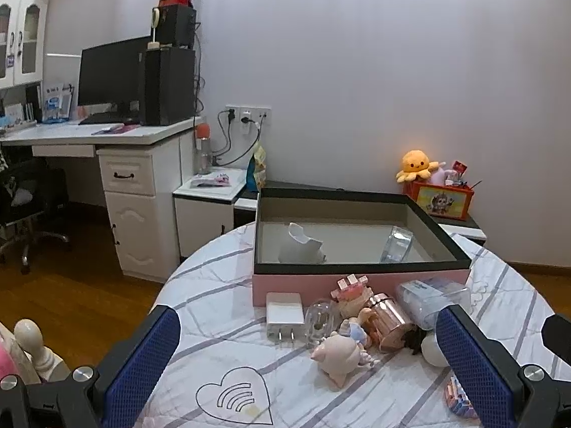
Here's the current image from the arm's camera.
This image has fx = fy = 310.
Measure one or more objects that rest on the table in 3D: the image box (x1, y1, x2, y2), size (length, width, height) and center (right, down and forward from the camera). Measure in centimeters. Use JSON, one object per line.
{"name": "pink plush toy", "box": [311, 332, 372, 388], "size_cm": [5.6, 2.7, 3.3], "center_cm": [5.1, 13.4, 26.0]}
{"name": "rose gold cup", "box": [366, 293, 415, 352], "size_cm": [4.9, 3.3, 3.7], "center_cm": [10.2, 11.7, 30.0]}
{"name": "white power adapter", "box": [266, 292, 306, 343], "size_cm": [5.0, 3.8, 1.9], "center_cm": [-0.2, 11.1, 32.1]}

